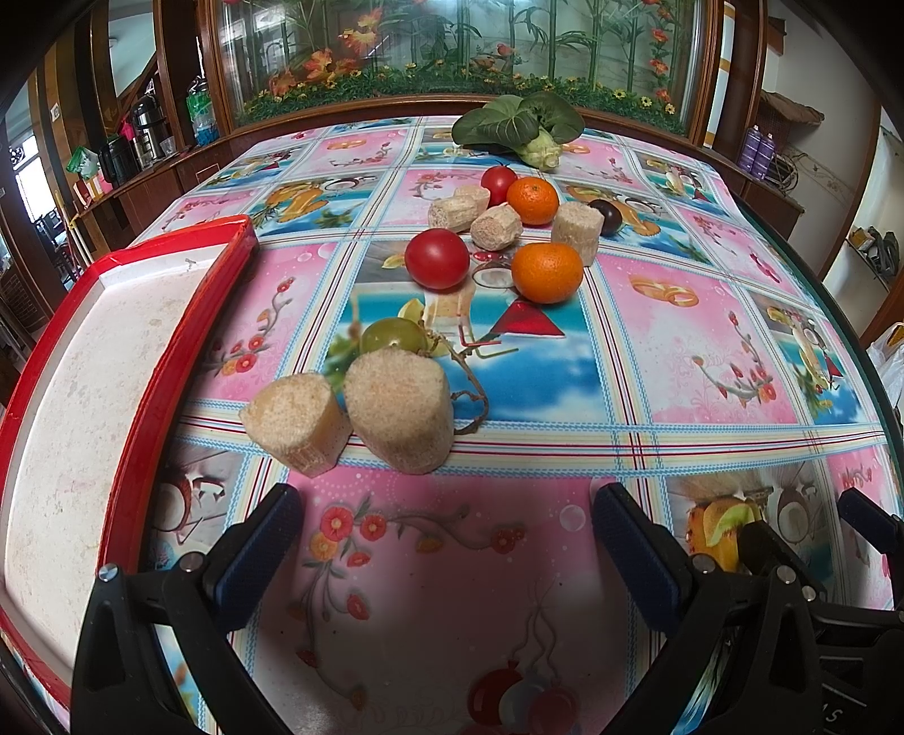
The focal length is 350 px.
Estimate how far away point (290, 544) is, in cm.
9.3
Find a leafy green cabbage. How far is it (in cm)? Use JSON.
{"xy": [522, 127], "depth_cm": 26.8}
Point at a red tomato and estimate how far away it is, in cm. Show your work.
Location: (437, 258)
Edge pixels: (412, 277), (464, 242)
Size in pixels = √((464 - 412)² + (277 - 242)²) = 63 px
Real size ≈ 3.0 cm
Depth = focal length · real size / size in pixels = 350 · 3.0 / 63 = 16.7 cm
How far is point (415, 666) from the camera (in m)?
0.079
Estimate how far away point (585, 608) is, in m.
0.088
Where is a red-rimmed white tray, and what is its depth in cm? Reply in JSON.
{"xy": [187, 317], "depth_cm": 12.5}
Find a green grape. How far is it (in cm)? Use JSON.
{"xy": [393, 335], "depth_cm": 12.3}
